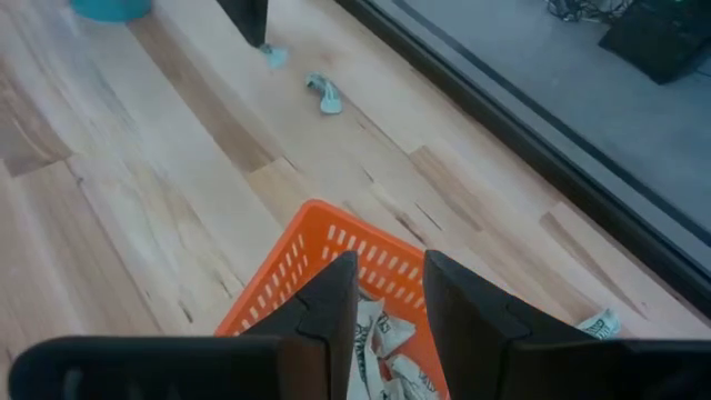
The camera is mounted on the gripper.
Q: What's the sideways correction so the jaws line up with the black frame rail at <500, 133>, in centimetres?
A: right 12.9
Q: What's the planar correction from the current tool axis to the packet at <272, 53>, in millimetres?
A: left 98, up 68
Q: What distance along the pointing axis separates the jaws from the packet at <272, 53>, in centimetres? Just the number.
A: 30.3
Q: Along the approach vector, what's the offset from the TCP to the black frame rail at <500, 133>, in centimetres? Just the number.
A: 25.8
